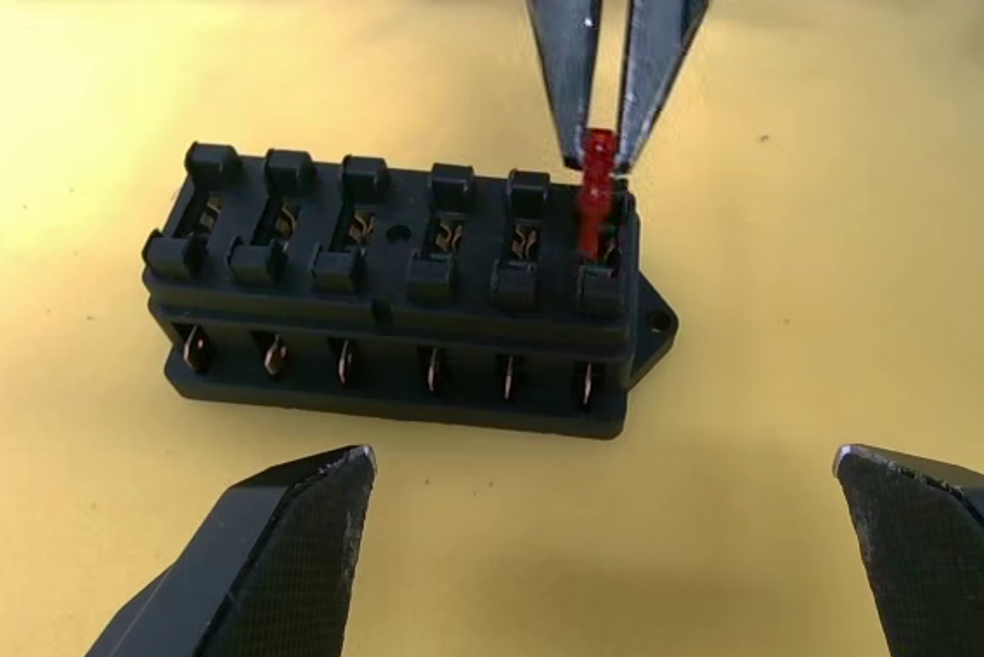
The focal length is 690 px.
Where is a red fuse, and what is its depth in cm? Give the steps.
Position in the image: (595, 200)
Edges: (588, 257), (602, 131)
Span in pixels = sqrt((602 - 588)^2 + (257 - 131)^2) = 127 px
Actual span ≈ 2.4 cm
Depth = focal length * actual span / span in pixels = 690 * 2.4 / 127 = 13.0 cm
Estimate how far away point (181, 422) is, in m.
0.153
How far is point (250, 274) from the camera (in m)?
0.129
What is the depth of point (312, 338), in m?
0.136
